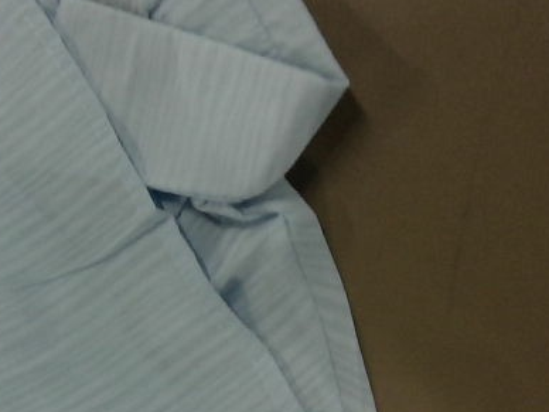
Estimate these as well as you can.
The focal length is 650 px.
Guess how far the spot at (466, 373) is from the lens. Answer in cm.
Around 19.4 cm
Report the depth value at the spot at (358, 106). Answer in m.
Around 0.195 m
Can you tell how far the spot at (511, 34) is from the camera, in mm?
Around 180 mm
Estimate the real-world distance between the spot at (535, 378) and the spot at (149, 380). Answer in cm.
Around 11.6 cm
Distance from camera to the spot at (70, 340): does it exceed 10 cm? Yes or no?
Yes
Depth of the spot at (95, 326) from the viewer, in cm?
Around 22.1 cm
